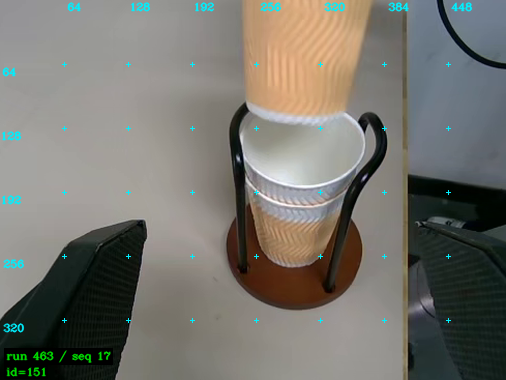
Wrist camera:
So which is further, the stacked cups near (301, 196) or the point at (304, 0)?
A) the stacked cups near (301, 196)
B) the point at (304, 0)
A)
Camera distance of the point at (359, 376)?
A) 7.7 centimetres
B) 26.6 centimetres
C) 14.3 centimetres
B)
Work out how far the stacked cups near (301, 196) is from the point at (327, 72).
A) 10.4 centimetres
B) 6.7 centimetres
B)
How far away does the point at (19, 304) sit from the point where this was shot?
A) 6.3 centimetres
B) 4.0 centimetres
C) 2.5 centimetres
A)
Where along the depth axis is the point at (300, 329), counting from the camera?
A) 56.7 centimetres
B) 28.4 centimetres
B)
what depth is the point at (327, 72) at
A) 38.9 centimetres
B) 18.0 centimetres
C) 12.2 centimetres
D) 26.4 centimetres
B)
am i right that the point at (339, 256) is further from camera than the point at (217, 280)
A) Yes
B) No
B)
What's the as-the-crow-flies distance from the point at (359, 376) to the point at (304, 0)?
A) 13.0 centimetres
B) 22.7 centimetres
B)
